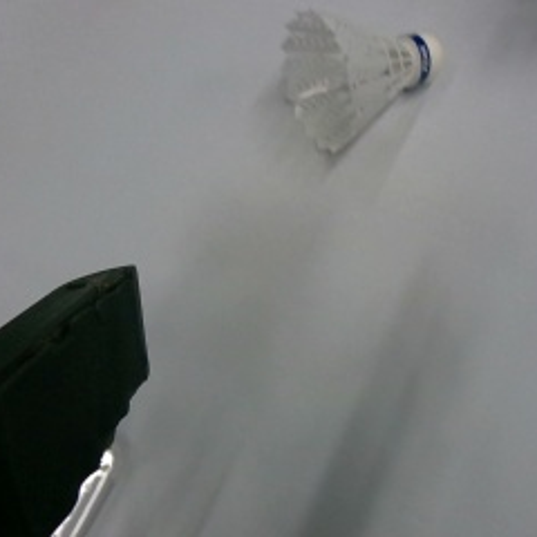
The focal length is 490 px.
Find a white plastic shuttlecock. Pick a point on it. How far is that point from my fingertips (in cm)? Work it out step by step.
Where the fingertips would meet: pixel (379, 301), depth ≈ 11.4 cm
White plastic shuttlecock: pixel (352, 68), depth ≈ 21.4 cm
Ahead = object depth - fingertip depth = 21.4 - 11.4 = 10.0 cm
Right of the fingertips ≈ -0.3 cm
Down from the fingertips ≈ -9.6 cm
Distance = sqrt(ahead^2 + right^2 + down^2) = sqrt(10.0^2 + (-0.3)^2 + (-9.6)^2) = 13.9 cm
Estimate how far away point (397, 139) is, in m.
0.25
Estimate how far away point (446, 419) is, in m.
0.20
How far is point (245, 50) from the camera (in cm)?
27.9
